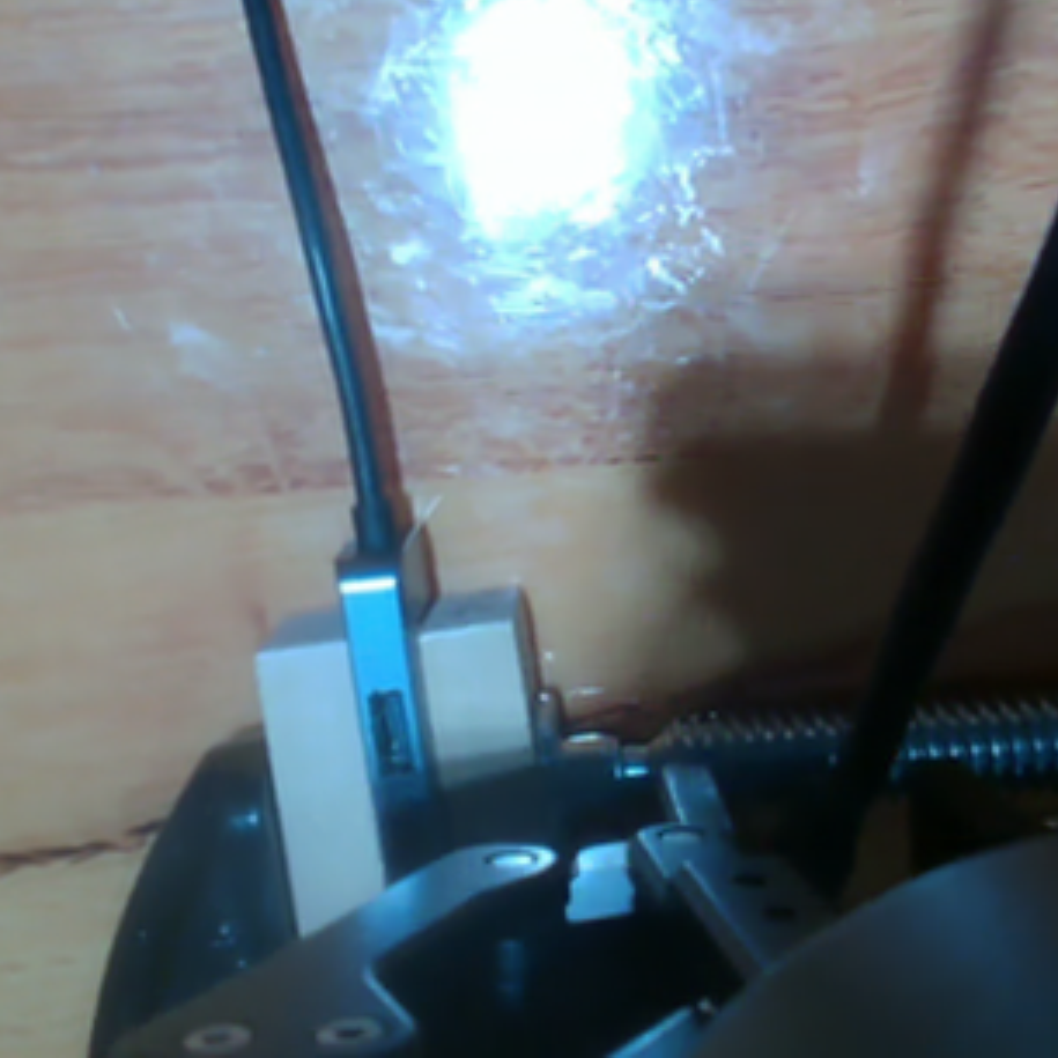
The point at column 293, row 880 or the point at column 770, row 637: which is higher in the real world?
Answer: The point at column 293, row 880.
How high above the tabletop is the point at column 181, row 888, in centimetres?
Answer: Roughly 1.9cm.
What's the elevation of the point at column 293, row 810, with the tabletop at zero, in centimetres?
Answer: Roughly 2.6cm.
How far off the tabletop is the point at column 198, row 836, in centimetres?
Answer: Roughly 2.1cm.
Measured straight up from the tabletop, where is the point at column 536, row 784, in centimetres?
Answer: Roughly 2.4cm.
